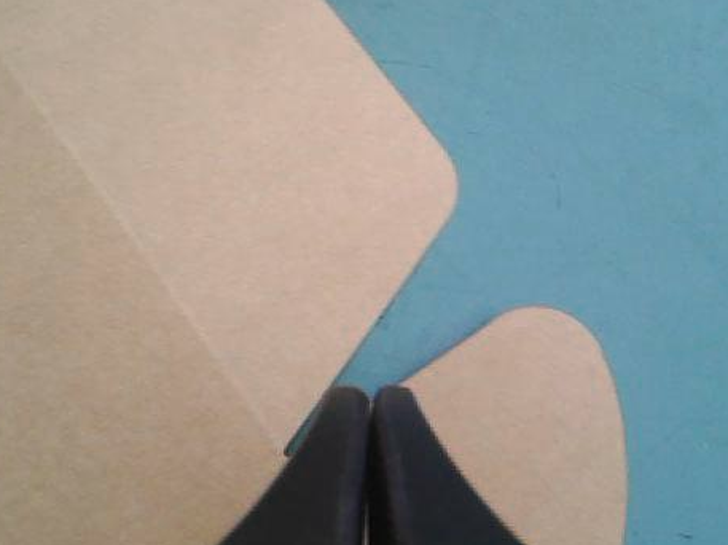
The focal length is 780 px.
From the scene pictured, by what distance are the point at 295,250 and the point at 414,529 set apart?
6.60 inches

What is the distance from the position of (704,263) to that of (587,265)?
0.038 meters

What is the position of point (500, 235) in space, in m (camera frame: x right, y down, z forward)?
(0.044, -0.012, 0.252)

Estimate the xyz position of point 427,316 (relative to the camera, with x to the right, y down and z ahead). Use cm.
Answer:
(2.0, 1.4, 24.5)

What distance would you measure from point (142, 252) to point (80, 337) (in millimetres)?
30

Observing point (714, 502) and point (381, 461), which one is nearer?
point (381, 461)

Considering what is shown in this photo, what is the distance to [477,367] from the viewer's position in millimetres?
243

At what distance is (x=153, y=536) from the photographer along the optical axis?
215mm

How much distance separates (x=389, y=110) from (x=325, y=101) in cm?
2.1

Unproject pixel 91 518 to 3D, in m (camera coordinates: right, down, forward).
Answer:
(-0.072, 0.065, 0.213)

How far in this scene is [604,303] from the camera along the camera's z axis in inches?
9.80

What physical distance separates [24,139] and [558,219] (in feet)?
0.550

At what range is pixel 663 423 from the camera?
0.796 ft

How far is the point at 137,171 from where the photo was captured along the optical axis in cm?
24.1

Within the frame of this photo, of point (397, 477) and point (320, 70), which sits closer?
point (397, 477)

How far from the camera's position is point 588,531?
23.5cm

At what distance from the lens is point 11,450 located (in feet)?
0.702

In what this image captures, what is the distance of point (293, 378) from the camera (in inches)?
9.20

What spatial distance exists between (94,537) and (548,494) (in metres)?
0.128

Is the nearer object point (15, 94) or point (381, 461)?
point (381, 461)

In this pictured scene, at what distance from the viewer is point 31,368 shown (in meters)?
0.220
